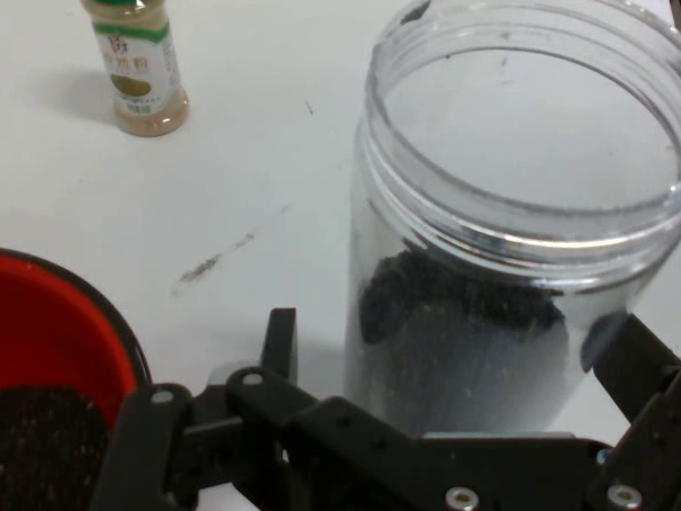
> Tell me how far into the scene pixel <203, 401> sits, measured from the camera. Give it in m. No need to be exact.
around 0.14 meters
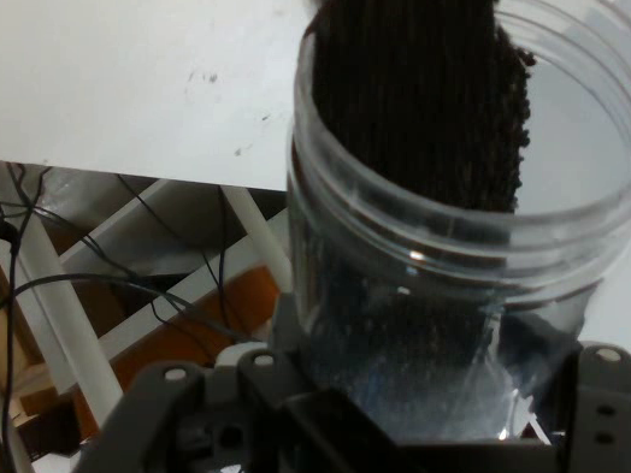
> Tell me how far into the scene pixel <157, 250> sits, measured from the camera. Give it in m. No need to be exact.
around 1.46 meters
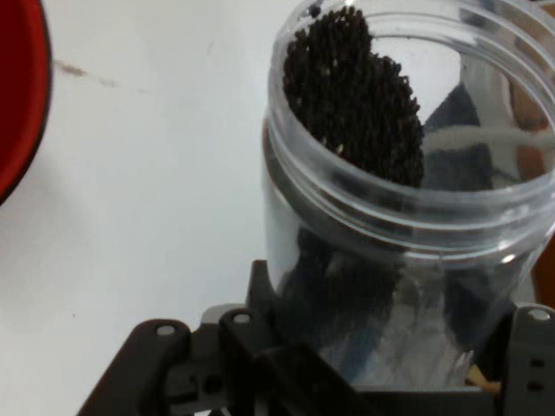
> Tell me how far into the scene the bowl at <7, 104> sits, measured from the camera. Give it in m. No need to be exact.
around 0.26 meters
